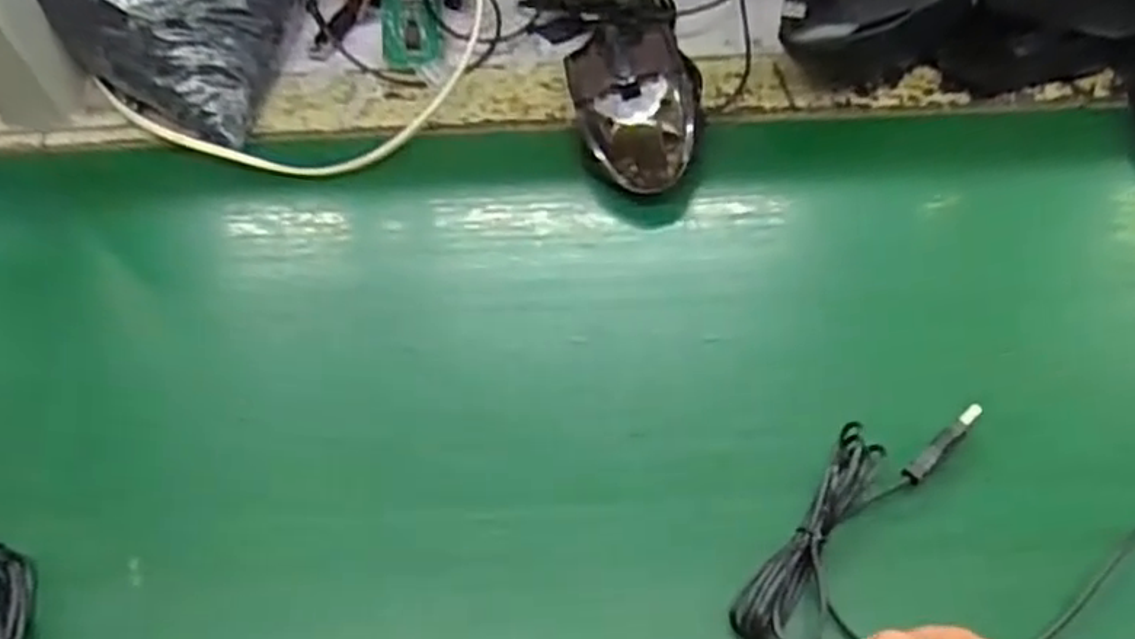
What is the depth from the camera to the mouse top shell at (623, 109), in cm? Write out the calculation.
Edge pixels: (635, 22), (635, 196)
Physical size across the line of sight ~ 9.0 cm
Apparent size = 196 - 22 = 174 px
Focal length ~ 880 px
Depth = focal length * physical size / apparent size = 880 * 9.0 / 174 = 45.5 cm
